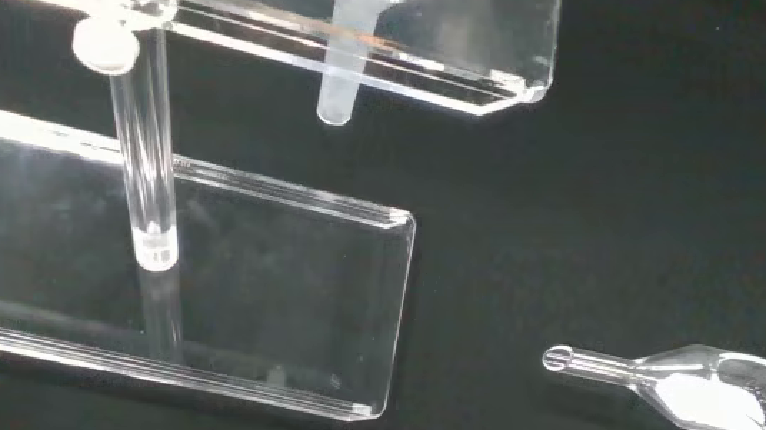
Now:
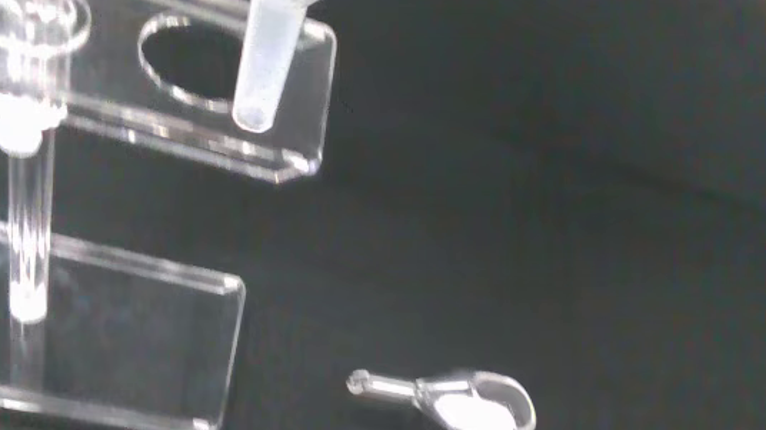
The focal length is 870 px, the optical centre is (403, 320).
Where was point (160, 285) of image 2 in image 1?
[313, 220]
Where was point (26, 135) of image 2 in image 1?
[118, 46]
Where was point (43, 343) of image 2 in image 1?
[176, 299]
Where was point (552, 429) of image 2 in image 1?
out of view
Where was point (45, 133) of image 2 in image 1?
[148, 37]
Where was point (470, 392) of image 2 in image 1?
[707, 374]
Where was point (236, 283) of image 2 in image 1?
[405, 219]
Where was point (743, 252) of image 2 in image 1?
out of view
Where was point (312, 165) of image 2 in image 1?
[537, 87]
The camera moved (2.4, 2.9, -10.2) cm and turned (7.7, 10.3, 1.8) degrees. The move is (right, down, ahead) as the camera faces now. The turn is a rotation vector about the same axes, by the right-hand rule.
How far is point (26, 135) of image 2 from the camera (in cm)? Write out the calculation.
Match in image 1: (118, 46)
Lens distortion: small
With the camera's turn undone = (118, 46) rotated by (-7.7, -10.3, -1.8) degrees = (-62, 166)
Disparity in x = -62 − 26 = -88 px
Pixels from centre = -62 − 403 = -465 px
Depth = (focal length × move right − pixels from centre × move ahead) / disparity = (870 × 2.4 − (-465) × (-10.2)) / (-88) = (2088 − 4743) / (-88) = -2655 / (-88) = 30.2 cm
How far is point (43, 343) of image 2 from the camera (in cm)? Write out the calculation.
Match in image 1: (176, 299)
Lens distortion: small
With the camera's turn undone = (176, 299) rotated by (-7.7, -10.3, -1.8) degrees = (-2, 429)
Disparity in y = 429 − 343 = 86 px
Pixels from centre = 429 − 320 = 109 px
Depth = (focal length × move down − pixels from centre × move ahead) / disparity = (870 × 2.9 − 109 × (-10.2)) / 86 = (2523 − (-1111.8)) / 86 = 3634.8 / 86 = 42.3 cm
